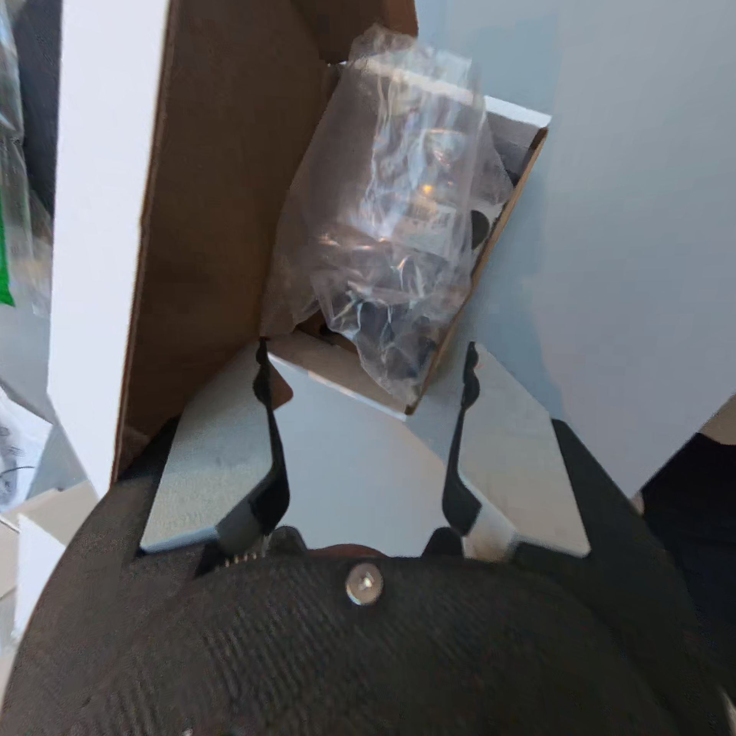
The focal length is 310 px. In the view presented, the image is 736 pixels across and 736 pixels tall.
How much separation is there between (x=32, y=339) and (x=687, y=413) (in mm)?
563

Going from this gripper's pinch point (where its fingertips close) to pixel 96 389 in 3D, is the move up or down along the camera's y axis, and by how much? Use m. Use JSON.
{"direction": "down", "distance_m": 0.020}

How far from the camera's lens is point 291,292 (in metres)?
0.155

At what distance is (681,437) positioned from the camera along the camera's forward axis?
0.622 feet

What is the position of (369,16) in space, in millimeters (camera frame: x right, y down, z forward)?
(1, -126, 111)

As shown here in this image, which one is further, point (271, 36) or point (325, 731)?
point (271, 36)

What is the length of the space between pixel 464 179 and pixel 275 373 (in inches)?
5.15

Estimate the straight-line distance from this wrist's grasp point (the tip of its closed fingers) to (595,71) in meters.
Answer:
0.184

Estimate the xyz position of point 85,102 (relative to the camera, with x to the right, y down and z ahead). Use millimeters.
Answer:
(-51, -48, 56)

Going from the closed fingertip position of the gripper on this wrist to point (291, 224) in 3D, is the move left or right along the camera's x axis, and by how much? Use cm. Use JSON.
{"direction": "left", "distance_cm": 3.5}

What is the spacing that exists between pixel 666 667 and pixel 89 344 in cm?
11.8

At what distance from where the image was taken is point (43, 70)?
22.1 cm

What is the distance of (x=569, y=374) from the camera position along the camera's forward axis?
0.651ft

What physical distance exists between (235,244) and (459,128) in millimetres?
96

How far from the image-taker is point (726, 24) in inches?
5.72

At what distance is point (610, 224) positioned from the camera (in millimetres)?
175

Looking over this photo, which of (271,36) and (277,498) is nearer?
(277,498)

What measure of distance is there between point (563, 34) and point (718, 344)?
18.8cm

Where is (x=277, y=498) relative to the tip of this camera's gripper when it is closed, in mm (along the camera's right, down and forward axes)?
(-21, 46, -79)

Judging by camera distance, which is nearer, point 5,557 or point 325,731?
point 325,731

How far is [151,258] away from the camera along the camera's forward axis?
3.67 inches

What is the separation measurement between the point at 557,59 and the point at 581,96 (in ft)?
0.075

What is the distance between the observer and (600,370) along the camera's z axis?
19.3 cm

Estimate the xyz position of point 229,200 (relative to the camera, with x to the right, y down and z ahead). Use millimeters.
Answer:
(-51, -61, 112)

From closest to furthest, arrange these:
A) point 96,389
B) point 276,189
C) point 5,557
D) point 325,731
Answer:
point 325,731 < point 96,389 < point 276,189 < point 5,557

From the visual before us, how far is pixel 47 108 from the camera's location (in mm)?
227

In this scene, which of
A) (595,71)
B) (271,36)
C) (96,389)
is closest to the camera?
(96,389)
